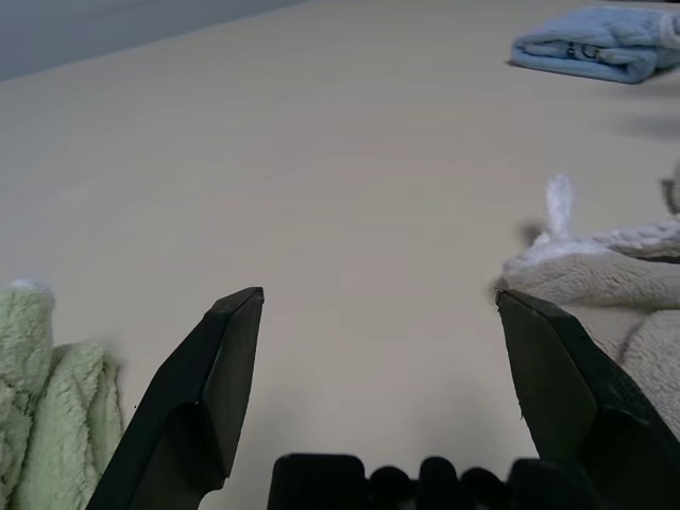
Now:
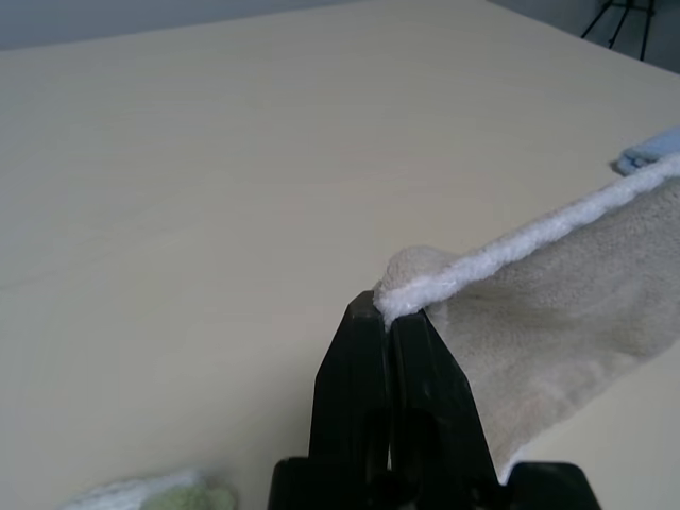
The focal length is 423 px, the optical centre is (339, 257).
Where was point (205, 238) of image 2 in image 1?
[98, 185]
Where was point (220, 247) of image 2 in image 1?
[113, 188]
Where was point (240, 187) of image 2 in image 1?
[137, 144]
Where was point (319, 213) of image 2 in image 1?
[215, 145]
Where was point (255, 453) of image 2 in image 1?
[136, 330]
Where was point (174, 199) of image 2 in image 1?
[69, 165]
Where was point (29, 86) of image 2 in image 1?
out of view
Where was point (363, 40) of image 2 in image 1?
[263, 32]
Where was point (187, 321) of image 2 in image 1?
[72, 246]
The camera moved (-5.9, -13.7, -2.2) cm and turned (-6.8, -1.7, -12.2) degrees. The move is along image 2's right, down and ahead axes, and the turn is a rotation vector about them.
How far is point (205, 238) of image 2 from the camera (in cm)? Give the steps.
In image 1: (98, 185)
Lens distortion: small
Corrected for the turn = (98, 185) rotated by (6.8, 1.7, 12.2) degrees = (133, 84)
Parallax in y = 84 - 238 = -154 px
Pixels from centre = 84 - 257 = -173 px
Depth = (focal length * move down - pixels from centre * move ahead) / parallax = (423 * (-13.7) - (-173) * (-2.2)) / (-154) = (-5795.1 - 380.6) / (-154) = -6175.7 / (-154) = 40.1 cm
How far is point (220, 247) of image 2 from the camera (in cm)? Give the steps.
In image 1: (113, 188)
Lens distortion: small
Corrected for the turn = (113, 188) rotated by (6.8, 1.7, 12.2) degrees = (147, 91)
Parallax in y = 91 - 247 = -156 px
Pixels from centre = 91 - 257 = -166 px
Depth = (focal length * move down - pixels from centre * move ahead) / parallax = (423 * (-13.7) - (-166) * (-2.2)) / (-156) = (-5795.1 - 365.2) / (-156) = -6160.3 / (-156) = 39.5 cm
